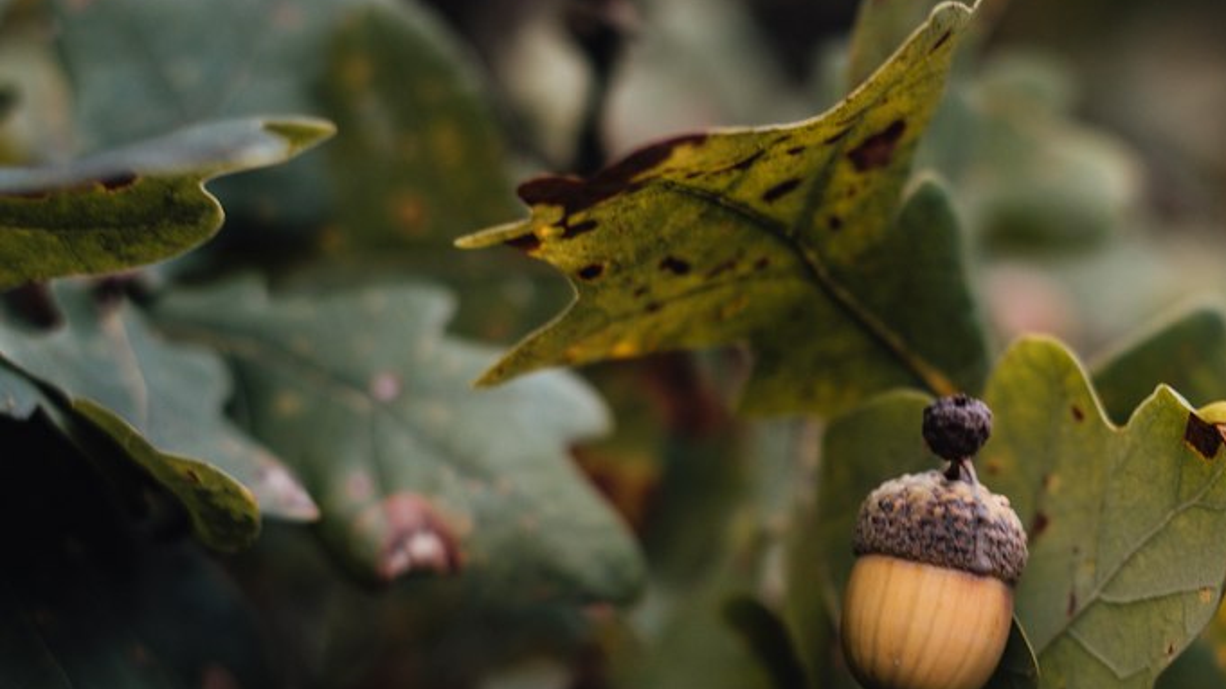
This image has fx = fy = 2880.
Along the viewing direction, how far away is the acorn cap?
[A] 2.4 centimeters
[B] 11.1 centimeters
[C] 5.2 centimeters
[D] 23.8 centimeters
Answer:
D
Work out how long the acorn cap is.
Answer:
1.4 centimeters
